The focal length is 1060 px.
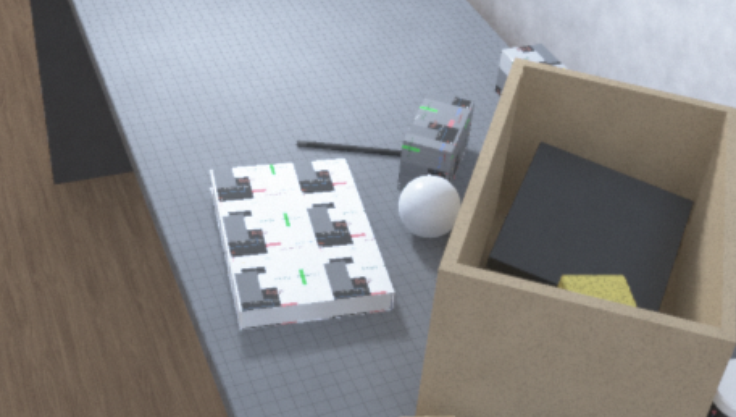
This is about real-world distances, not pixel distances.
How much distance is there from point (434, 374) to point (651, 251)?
30.2 centimetres

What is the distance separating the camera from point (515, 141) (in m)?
1.251

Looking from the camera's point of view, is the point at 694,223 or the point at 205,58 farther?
the point at 205,58

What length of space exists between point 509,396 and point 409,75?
0.692 m

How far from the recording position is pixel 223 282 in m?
1.197

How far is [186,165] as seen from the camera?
1354 millimetres

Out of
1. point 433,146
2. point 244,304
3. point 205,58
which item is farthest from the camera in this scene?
point 205,58

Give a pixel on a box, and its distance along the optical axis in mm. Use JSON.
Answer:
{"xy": [436, 139], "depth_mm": 1308}

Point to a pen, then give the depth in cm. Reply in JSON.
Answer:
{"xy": [349, 147], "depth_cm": 139.7}

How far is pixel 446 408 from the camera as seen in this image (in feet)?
3.332

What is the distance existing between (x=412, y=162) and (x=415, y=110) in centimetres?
19.2

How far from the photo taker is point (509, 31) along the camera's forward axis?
2.322 m

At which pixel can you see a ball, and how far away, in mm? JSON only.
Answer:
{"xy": [430, 206], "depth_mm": 1230}

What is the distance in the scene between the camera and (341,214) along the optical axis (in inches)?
49.57

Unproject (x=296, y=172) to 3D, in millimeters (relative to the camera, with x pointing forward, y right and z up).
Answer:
(1315, -88, 45)

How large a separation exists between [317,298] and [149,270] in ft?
4.053

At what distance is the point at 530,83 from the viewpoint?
47.16 inches

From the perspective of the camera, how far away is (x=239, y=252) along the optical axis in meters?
1.195

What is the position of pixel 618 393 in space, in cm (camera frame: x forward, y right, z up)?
(94.0, 22.6, -16.7)

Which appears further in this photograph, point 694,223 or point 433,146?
point 433,146
